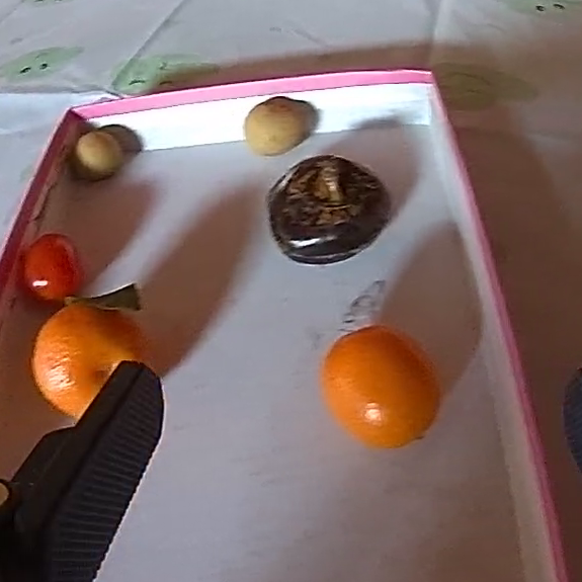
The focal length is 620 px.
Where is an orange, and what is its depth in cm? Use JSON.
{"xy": [380, 386], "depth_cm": 17.6}
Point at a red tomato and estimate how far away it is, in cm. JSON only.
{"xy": [49, 271], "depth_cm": 22.3}
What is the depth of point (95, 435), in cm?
8.5
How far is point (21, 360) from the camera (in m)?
0.214
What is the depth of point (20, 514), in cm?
6.6
